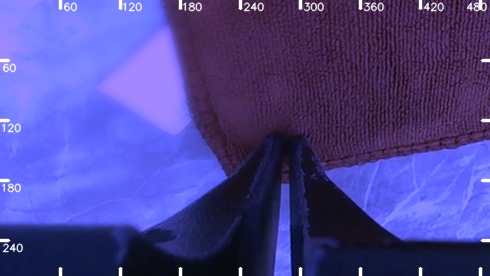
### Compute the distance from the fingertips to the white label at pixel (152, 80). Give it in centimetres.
4.4 cm

